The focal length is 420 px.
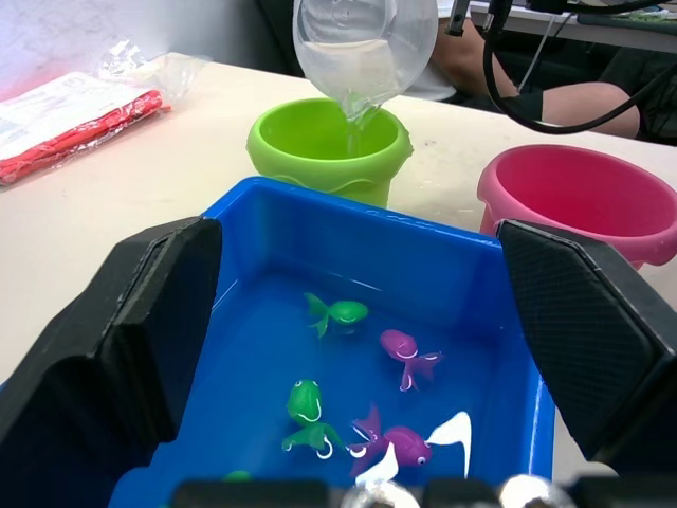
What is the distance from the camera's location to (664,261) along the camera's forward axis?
226mm

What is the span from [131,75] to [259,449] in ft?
2.301

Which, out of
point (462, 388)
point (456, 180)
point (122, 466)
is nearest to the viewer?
point (122, 466)

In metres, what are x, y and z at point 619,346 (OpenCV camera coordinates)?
(0.042, 0.014, 0.061)

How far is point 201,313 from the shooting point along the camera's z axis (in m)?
0.081

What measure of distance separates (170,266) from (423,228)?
7.25 inches

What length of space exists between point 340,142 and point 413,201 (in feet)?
0.306

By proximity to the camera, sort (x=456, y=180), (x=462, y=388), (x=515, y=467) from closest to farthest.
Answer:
(x=515, y=467), (x=462, y=388), (x=456, y=180)

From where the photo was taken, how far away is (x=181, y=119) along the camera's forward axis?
55.7cm

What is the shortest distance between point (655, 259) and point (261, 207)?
0.758 feet

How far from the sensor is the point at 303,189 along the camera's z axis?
26.5 cm

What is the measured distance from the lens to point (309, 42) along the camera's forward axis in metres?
0.299

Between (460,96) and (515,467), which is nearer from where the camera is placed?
(515,467)

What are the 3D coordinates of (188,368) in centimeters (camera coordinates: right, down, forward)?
(-2.7, 2.1, 7.5)

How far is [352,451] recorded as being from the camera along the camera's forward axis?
0.679 feet

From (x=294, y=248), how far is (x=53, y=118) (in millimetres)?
422

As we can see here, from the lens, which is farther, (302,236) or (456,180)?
(456,180)

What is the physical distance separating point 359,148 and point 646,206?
0.678ft

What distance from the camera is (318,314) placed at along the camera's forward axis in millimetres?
274

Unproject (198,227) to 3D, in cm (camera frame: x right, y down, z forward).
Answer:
(-2.8, -0.5, 8.2)

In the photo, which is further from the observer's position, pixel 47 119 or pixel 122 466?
pixel 47 119

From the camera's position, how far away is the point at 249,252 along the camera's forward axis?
28.2 centimetres

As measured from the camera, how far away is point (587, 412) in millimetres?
68
